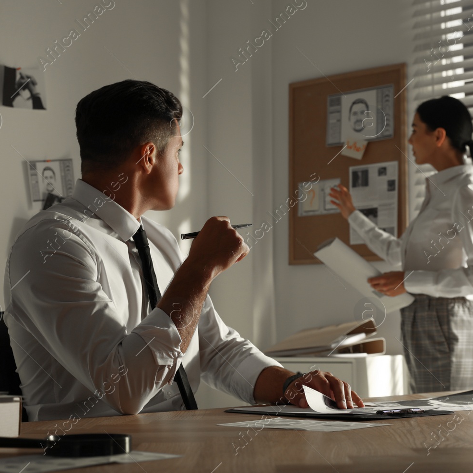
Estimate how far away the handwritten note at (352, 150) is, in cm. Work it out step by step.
Edges: (344, 144), (364, 151)
Real span ≈ 11.1 cm
Span in pixels = √((364 − 344)² + (151 − 144)²) = 21 px
Focal length ≈ 700 px
Depth = focal length × real span / span in pixels = 700 × 11.1 / 21 = 370.0 cm
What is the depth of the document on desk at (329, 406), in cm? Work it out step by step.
Edges: (227, 410), (453, 412)
Real span ≈ 37.1 cm
Span in pixels = √((453 − 227)² + (412 − 410)²) = 226 px
Depth = focal length × real span / span in pixels = 700 × 37.1 / 226 = 114.9 cm
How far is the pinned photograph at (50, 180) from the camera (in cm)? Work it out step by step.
Edges: (27, 180), (74, 180)
Real span ≈ 19.2 cm
Span in pixels = 74 − 27 = 47 px
Depth = focal length × real span / span in pixels = 700 × 19.2 / 47 = 286.0 cm
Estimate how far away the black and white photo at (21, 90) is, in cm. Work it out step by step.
Edges: (2, 87), (42, 87)
Real span ≈ 16.0 cm
Span in pixels = 42 − 2 = 40 px
Depth = focal length × real span / span in pixels = 700 × 16.0 / 40 = 280.0 cm
